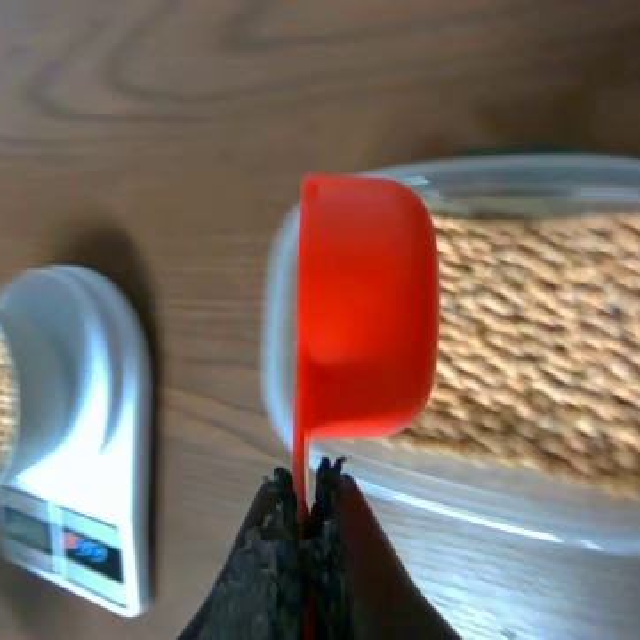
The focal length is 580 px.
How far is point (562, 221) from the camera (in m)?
0.193
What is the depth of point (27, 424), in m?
0.318
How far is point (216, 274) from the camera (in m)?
0.343
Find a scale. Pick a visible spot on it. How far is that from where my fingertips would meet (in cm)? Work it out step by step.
Where the fingertips would meet: pixel (290, 528), depth ≈ 9.5 cm
Scale: pixel (73, 504), depth ≈ 38.1 cm
Ahead = object depth − fingertip depth = 38.1 − 9.5 = 28.6 cm
Right of the fingertips ≈ -14.4 cm
Down from the fingertips ≈ 9.0 cm
Total distance = √(ahead² + right² + down²) = √(28.6² + (-14.4)² + 9.0²) = 33.3 cm
